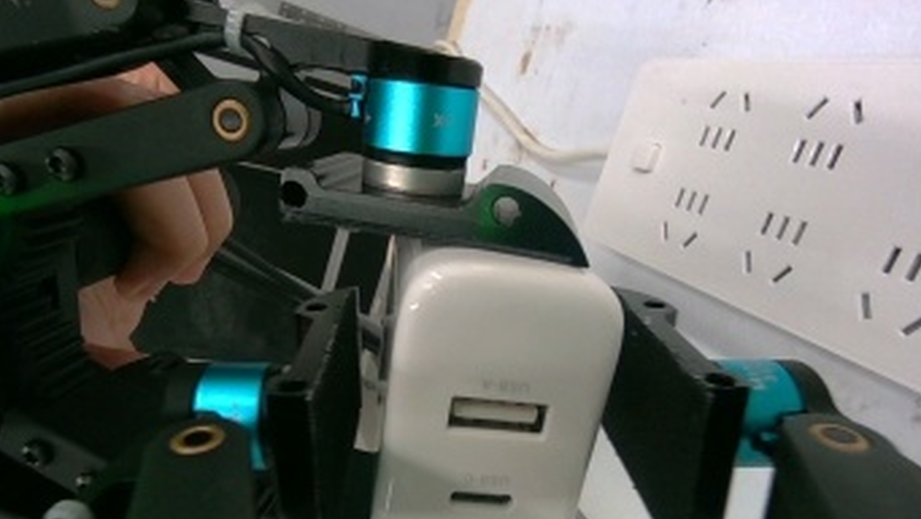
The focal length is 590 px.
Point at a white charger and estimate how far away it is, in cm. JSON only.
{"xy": [503, 344], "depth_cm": 6.2}
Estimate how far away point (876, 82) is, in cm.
17.6
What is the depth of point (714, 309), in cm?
24.9
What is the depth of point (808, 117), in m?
0.194
